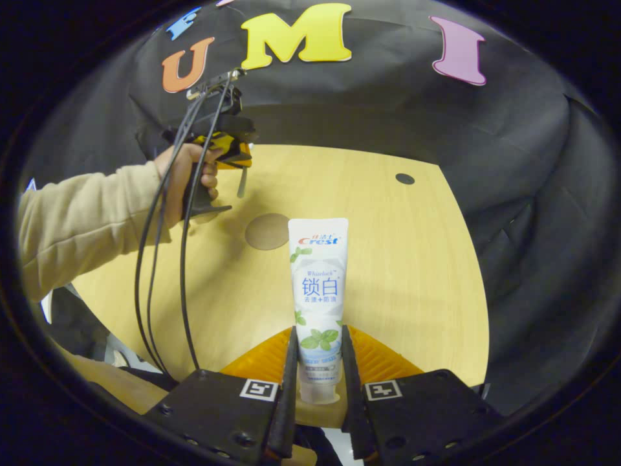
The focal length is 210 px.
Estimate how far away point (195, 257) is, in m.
0.352
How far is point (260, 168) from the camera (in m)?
0.536
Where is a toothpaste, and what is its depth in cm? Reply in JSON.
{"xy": [318, 285], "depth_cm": 11.6}
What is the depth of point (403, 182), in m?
0.489
